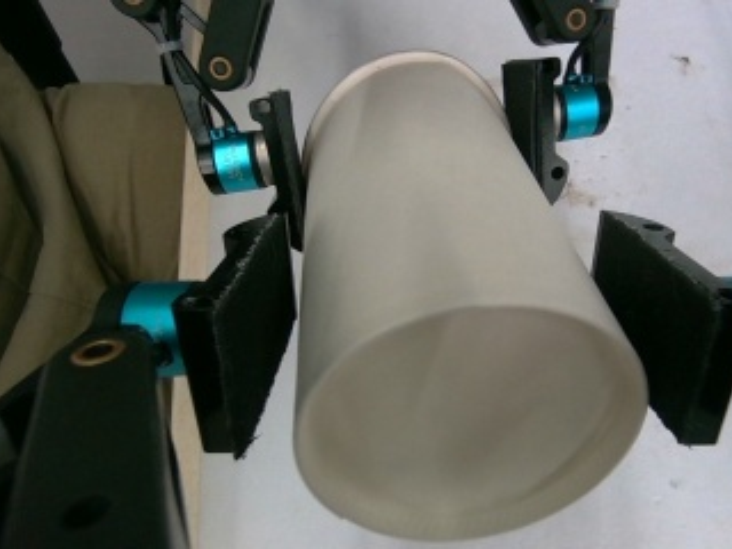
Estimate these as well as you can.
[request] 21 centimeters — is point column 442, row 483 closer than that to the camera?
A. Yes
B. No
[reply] A. Yes
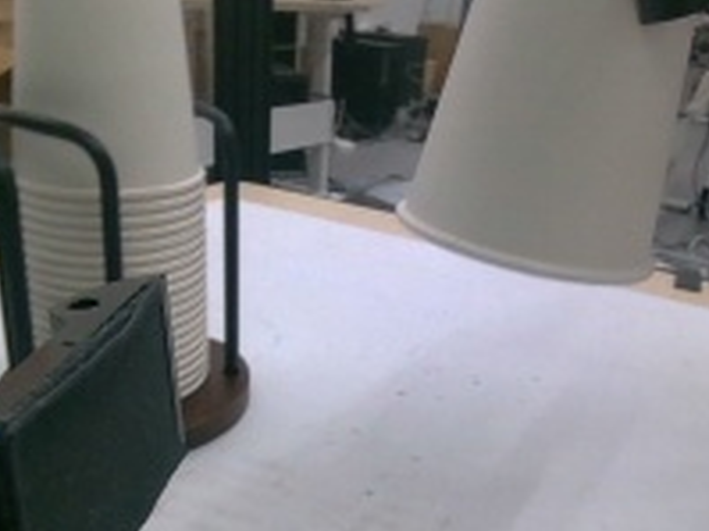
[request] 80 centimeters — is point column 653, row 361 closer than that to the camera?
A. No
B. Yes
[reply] B. Yes
